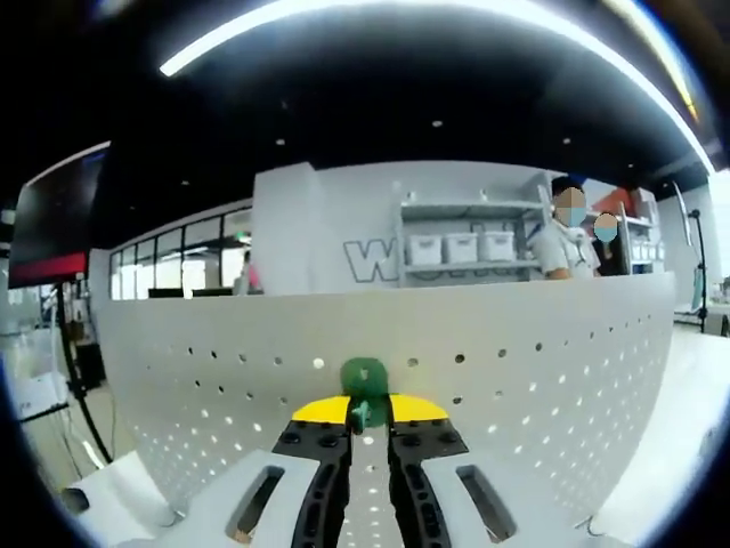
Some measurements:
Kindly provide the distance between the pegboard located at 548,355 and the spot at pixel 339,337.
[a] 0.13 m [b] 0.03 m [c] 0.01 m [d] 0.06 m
a
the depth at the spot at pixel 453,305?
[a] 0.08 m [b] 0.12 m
b
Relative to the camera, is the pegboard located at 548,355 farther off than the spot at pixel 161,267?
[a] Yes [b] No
b
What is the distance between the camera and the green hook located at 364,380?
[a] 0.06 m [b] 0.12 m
b
